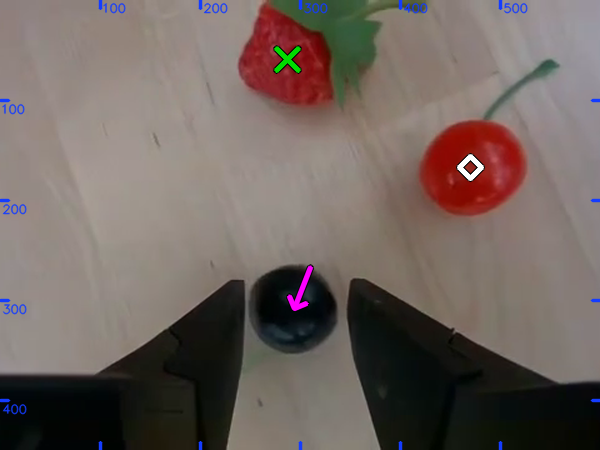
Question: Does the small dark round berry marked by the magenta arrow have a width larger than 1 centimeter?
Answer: yep

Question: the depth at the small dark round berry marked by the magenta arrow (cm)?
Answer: The small dark round berry marked by the magenta arrow lies at roughly 10.4 centimeters from the camera.

